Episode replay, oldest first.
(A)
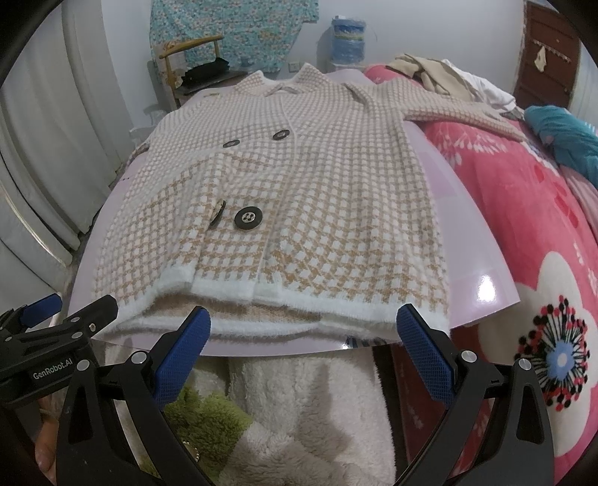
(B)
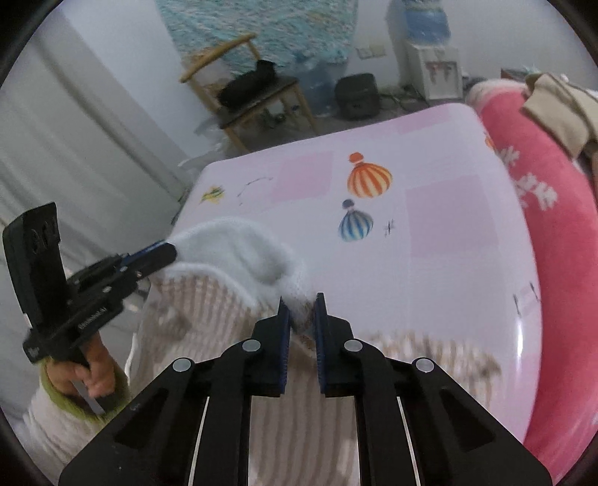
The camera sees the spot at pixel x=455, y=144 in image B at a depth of 23.0 centimetres.
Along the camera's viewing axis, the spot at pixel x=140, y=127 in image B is 100.4 centimetres out.
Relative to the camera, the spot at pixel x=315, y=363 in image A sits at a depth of 16.2 centimetres.
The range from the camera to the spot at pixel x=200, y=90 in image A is 60.8 centimetres.
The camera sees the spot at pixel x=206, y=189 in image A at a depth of 21.2 centimetres.
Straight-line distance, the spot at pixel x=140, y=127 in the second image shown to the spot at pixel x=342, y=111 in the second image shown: 122.9 centimetres.
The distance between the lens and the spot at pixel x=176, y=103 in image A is 112.4 centimetres.
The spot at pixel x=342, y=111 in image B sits 113.5 centimetres from the camera.
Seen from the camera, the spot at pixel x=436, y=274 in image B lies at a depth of 18.4 centimetres.
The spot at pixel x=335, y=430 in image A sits 13.6 centimetres from the camera.
